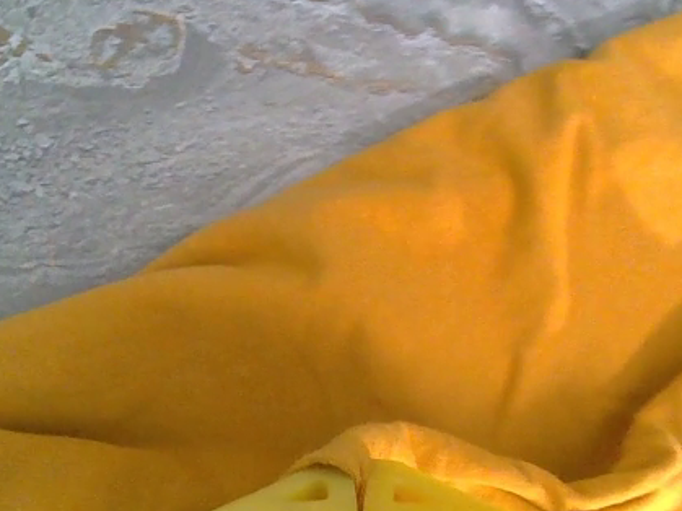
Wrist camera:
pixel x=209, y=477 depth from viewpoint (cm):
13.8
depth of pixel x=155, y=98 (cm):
14.8
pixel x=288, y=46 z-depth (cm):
15.5
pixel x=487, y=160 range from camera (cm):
15.1
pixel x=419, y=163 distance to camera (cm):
15.0
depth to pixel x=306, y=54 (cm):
15.6
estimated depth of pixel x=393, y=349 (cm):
13.9
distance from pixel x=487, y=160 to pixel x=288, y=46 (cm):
5.5
